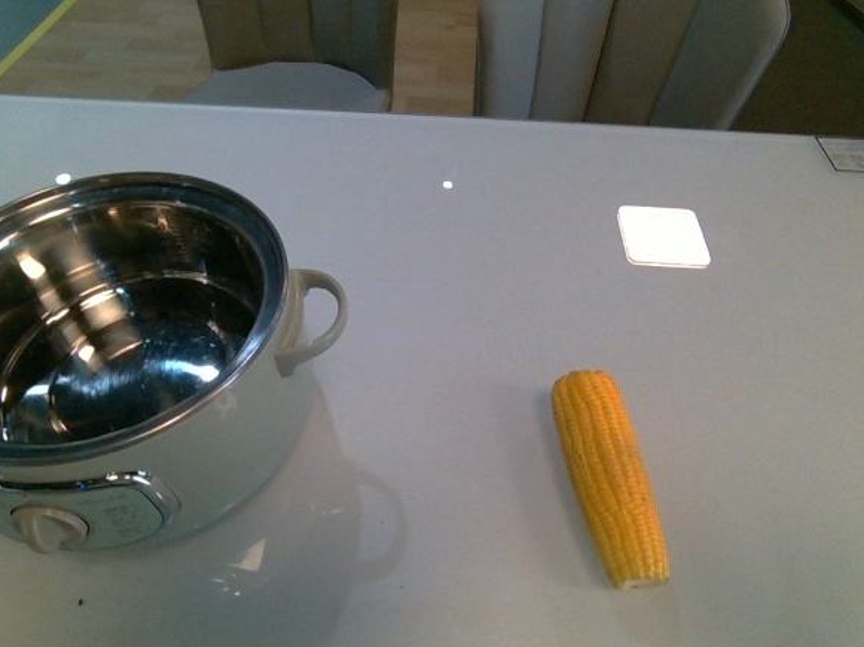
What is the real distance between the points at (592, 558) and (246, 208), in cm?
34.0
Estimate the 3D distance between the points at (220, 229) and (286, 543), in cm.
26.2
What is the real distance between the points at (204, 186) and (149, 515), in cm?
24.0
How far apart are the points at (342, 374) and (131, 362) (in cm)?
16.2
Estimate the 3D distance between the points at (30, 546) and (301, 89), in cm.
125.3
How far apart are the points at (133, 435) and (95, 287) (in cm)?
21.7
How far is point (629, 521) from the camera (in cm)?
37.2
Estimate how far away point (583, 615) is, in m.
0.386
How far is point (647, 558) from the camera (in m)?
0.362
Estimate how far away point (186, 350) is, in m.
0.457
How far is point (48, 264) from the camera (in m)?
0.408
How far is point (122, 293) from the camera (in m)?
0.417
